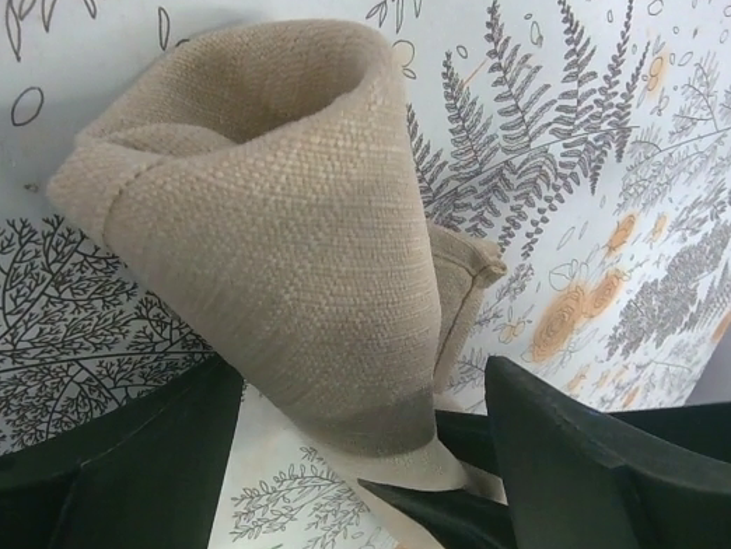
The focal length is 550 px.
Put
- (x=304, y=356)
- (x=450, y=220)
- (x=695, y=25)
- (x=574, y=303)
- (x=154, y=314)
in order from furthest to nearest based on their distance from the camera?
(x=574, y=303)
(x=695, y=25)
(x=450, y=220)
(x=154, y=314)
(x=304, y=356)

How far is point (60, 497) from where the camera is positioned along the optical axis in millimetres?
63

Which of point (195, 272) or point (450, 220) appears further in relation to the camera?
point (450, 220)

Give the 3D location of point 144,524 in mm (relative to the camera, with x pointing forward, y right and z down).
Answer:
(86, -36, 40)

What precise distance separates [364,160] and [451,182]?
88mm

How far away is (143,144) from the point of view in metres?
0.093

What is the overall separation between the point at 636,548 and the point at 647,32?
0.666 ft

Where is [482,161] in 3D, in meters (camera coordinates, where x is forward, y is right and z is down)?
(0.181, 0.038, -0.037)

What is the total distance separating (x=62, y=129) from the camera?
0.100 m

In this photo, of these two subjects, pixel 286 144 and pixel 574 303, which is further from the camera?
pixel 574 303

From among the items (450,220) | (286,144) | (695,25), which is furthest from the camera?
(695,25)

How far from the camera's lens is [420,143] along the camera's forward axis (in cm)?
15.9

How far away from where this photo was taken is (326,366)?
4.34 inches

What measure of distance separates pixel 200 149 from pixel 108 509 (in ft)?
0.191

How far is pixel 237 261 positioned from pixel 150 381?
0.065m

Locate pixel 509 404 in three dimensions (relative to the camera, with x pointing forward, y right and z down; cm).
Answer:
(12.3, 3.3, 2.9)

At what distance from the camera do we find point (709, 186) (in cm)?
32.9

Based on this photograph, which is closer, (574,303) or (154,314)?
(154,314)

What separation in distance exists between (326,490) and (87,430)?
139 mm

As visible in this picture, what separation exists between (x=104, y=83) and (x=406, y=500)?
0.136 metres

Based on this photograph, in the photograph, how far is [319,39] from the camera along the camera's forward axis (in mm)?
102

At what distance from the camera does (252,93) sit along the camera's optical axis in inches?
4.23

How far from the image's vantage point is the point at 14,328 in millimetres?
109
